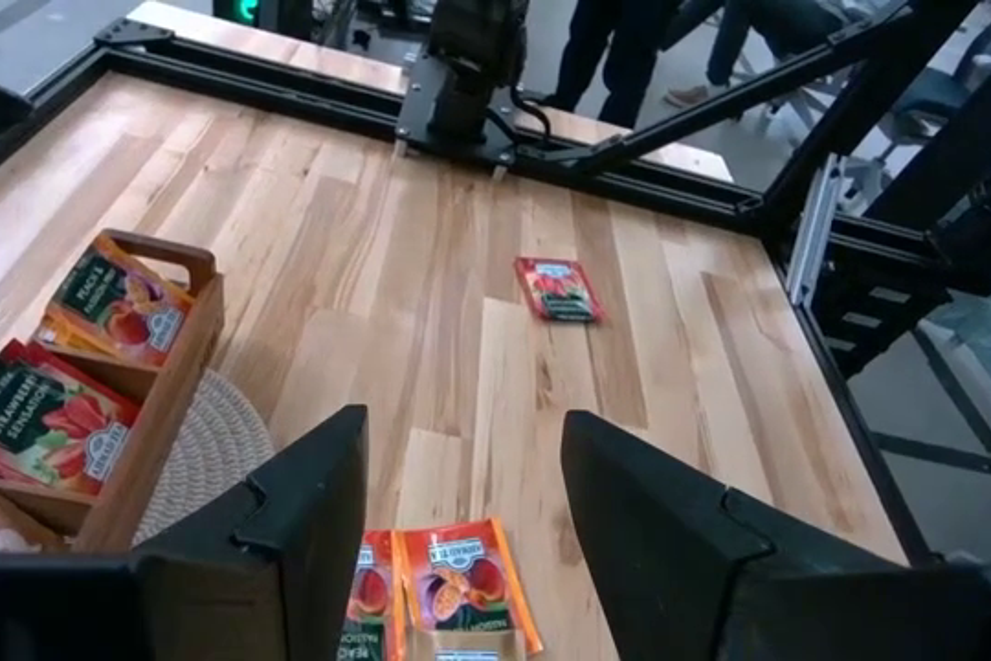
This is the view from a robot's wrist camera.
from the fingertips, is the red tea sachet at pixel (463,586) under 49 centimetres away
=> Yes.
